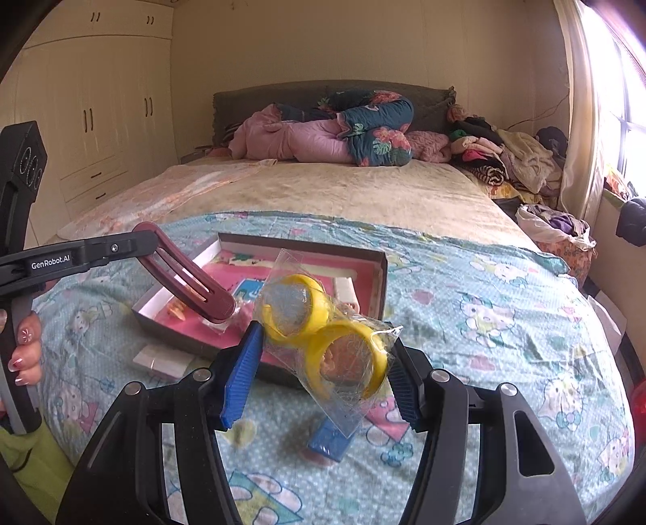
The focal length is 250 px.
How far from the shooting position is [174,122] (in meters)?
2.19

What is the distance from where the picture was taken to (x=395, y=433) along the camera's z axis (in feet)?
0.57

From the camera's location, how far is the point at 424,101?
154.2 cm

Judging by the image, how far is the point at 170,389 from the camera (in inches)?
2.64

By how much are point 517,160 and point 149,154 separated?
3293 mm

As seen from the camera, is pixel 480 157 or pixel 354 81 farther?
pixel 354 81

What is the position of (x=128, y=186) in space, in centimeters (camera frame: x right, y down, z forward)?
(-192.2, -78.4, 183.4)

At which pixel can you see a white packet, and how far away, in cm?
(160, 359), 21.7 cm

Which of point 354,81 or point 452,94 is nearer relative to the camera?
point 452,94

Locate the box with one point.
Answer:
(381, 282)

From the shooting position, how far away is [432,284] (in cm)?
35.5

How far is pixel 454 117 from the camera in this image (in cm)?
145.8

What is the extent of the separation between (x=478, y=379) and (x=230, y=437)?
252 mm

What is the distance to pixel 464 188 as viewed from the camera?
0.87 metres

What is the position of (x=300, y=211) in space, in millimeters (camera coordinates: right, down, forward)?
(-48, -131, 597)

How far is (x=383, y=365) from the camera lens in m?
0.09

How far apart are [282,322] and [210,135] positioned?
2804mm

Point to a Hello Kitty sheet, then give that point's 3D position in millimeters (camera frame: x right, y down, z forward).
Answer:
(485,323), at (222, 78, 274)

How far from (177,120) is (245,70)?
1.03 meters

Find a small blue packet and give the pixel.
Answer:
(329, 440)

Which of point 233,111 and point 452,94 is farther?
point 233,111
